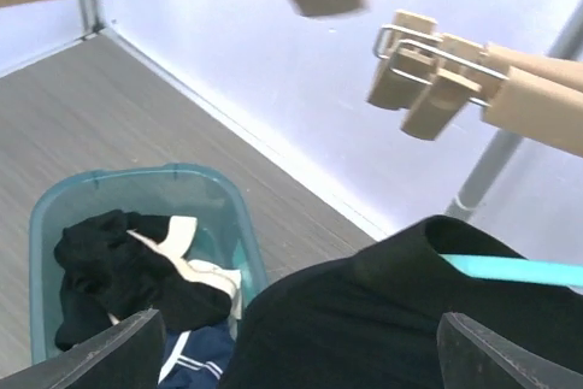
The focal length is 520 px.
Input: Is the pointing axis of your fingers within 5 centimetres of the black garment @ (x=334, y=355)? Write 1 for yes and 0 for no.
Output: 0
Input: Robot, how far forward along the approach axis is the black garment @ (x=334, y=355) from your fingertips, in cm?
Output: About 5.3 centimetres.
